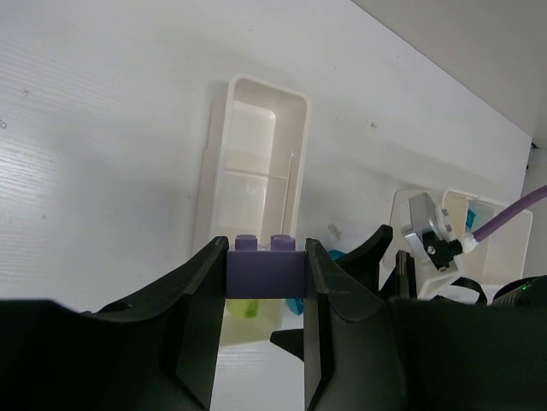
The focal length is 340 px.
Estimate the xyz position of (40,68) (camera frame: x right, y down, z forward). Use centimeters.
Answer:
(-19.9, -11.9, 28.4)

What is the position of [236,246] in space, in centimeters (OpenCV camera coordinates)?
(-1.5, 1.5, 13.6)

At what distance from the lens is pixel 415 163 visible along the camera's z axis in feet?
1.85

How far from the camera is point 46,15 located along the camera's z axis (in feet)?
0.93

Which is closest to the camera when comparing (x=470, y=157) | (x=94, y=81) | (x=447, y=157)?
(x=94, y=81)

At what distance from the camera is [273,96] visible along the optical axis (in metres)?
0.36

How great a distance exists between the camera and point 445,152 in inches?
23.82

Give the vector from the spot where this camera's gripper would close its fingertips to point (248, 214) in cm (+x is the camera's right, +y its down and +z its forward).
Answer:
(-2.4, -1.0, 25.2)

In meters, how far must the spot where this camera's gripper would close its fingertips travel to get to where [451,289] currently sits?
0.17

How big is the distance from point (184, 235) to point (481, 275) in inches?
20.95

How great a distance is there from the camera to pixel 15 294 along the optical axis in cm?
29.1

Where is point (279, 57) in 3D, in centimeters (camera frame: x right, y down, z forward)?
(0.7, -18.2, 40.4)

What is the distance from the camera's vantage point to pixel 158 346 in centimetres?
6.5

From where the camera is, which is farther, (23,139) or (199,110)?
(199,110)

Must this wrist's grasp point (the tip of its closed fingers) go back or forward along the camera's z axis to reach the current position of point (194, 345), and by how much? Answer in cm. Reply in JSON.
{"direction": "back", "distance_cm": 5.9}

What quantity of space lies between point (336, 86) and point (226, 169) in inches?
7.84

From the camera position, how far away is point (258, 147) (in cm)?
40.0

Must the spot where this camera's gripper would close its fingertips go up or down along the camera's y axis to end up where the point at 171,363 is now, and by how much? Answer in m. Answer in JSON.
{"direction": "down", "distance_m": 0.017}

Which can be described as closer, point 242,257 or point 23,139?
point 242,257

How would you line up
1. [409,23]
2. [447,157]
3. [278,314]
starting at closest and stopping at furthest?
1. [278,314]
2. [409,23]
3. [447,157]

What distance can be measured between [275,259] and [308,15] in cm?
39.0

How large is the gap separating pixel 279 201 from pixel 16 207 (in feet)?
0.82

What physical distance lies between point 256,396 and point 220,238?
0.38 metres

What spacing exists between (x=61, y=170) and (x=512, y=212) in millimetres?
378

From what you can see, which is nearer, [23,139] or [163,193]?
[23,139]

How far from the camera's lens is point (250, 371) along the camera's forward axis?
0.43 meters

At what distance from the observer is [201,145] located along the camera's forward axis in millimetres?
365
